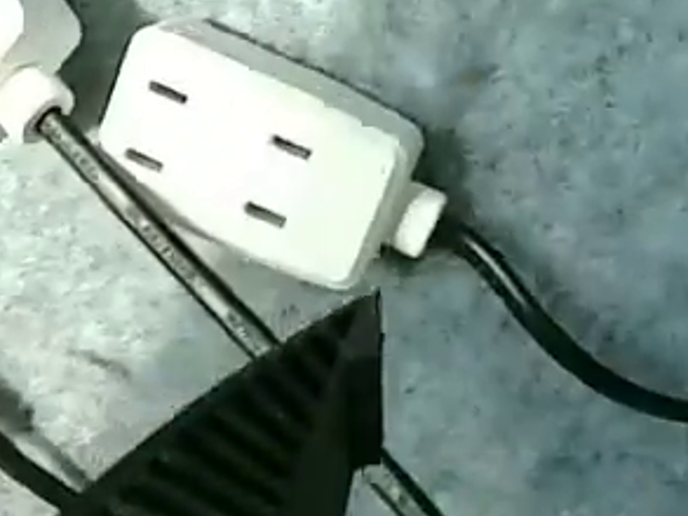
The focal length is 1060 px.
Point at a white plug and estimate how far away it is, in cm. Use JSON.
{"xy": [273, 160], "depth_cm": 16.9}
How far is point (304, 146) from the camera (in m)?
0.17
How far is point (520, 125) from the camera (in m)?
0.18
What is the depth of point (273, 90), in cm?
16.9
